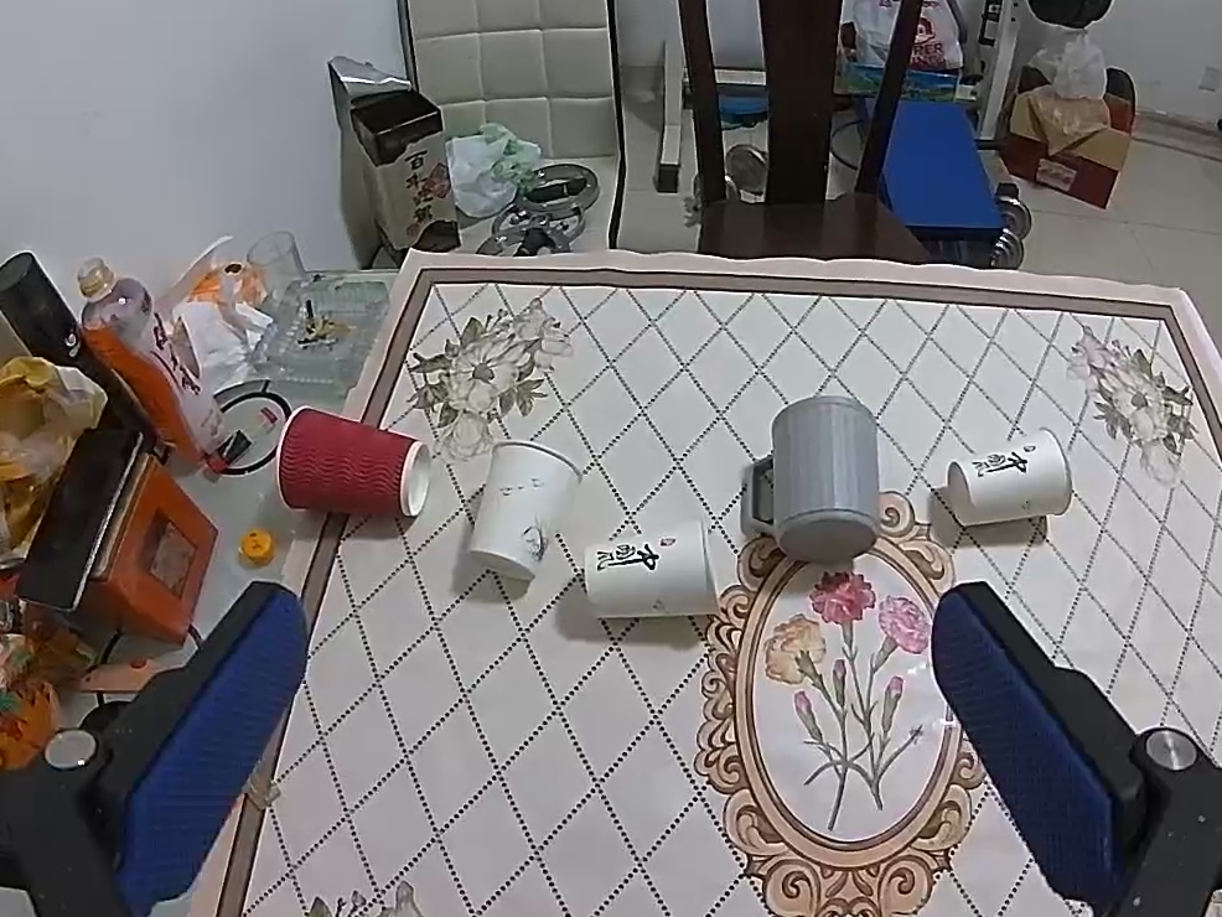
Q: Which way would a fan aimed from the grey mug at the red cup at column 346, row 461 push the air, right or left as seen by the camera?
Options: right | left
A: left
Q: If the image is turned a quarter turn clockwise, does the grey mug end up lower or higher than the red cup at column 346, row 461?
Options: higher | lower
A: lower
